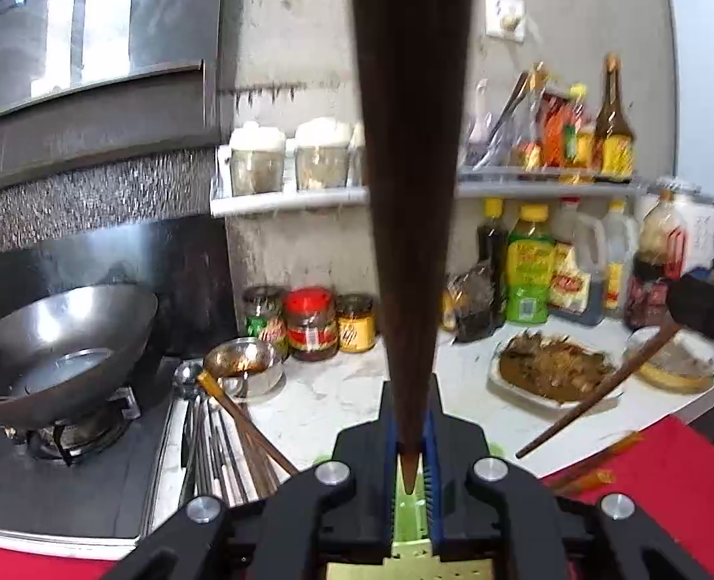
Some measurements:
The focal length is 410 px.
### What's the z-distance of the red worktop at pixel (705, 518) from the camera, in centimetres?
Roughly 27 centimetres

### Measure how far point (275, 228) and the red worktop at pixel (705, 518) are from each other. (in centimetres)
Roughly 74 centimetres

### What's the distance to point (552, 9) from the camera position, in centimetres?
Roughly 64 centimetres

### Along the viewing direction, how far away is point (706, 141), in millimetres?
Roughly 695 millimetres

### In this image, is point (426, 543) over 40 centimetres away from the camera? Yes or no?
No

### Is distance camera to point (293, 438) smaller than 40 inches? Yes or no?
Yes

